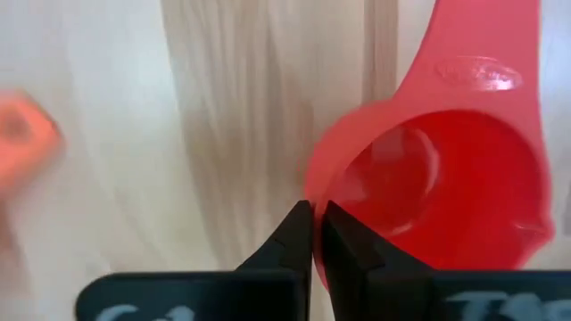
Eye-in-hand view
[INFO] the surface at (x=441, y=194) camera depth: 14.5 cm
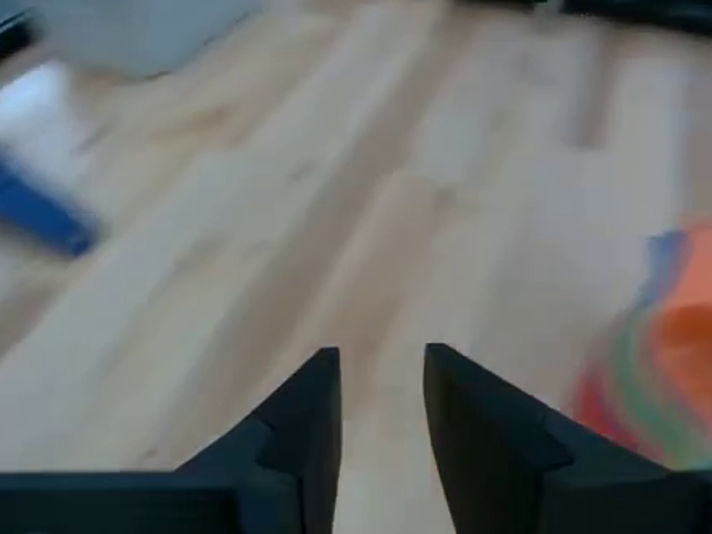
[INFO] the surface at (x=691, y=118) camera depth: 42.1 cm
